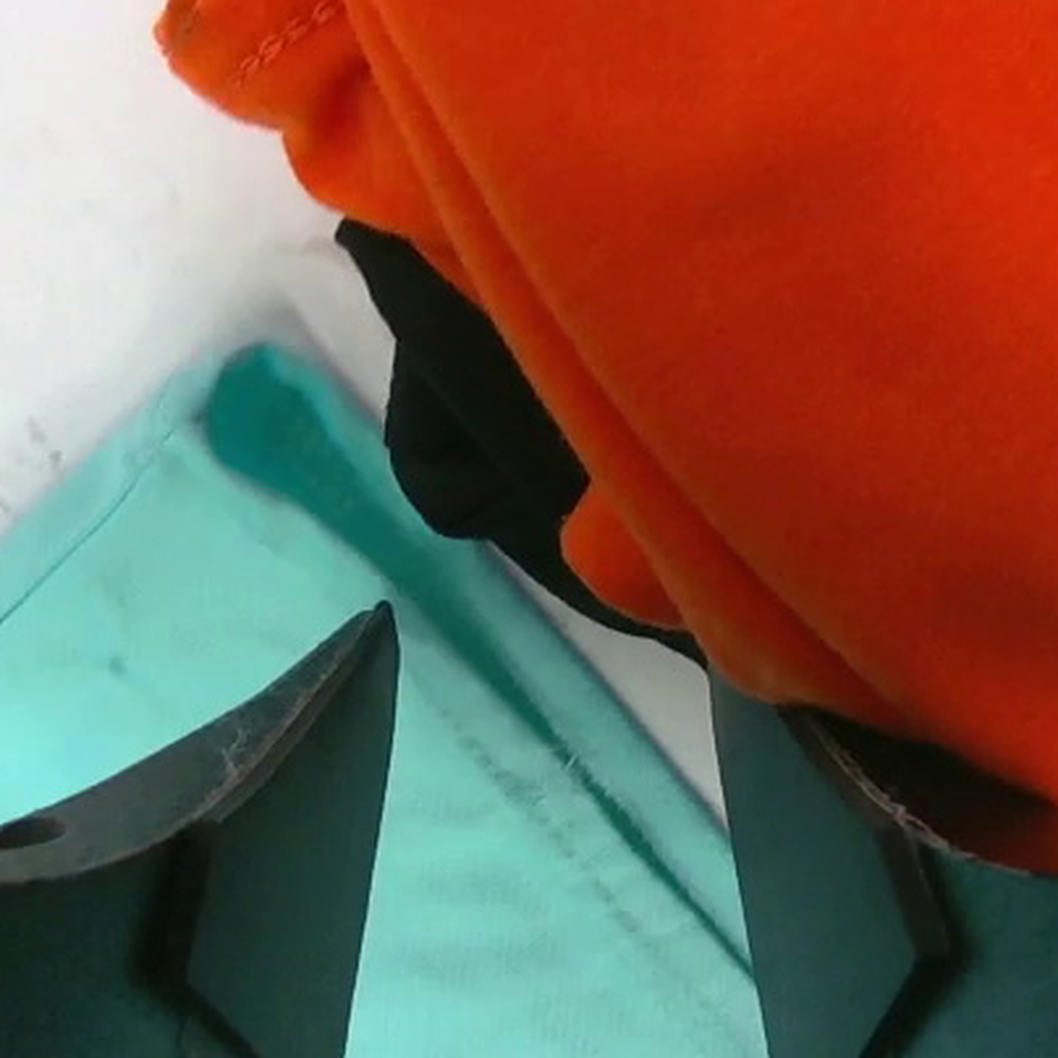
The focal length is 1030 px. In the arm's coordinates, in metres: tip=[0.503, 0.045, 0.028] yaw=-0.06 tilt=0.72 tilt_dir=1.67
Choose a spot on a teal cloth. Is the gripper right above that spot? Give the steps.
Teal cloth: pixel (553, 970)
Going straight down, the gripper lands at: (562, 615)
Offset right in the image ≈ -0.002 m
Offset up in the image ≈ -0.063 m
Image right, in the arm's axes = (cos(yaw), sin(yaw)) = (cos(-0.06), sin(-0.06)) = (0.998, -0.060)
Image up, in the arm's axes = (-sin(yaw), cos(yaw)) = (0.060, 0.998)
Move = offset right × image right + offset up × image up = -0.002 × (0.998, -0.060) + (-0.063) × (0.060, 0.998) = (-0.006, -0.063) m
Target = tip + move = (0.503, 0.045) + (-0.006, -0.063) = (0.497, -0.018) m
Distance to move = √((-0.006)² + (-0.063)²) = 0.063 m
Lined up (within 0.02 m)? 0.063 ≥ 0.02, so no
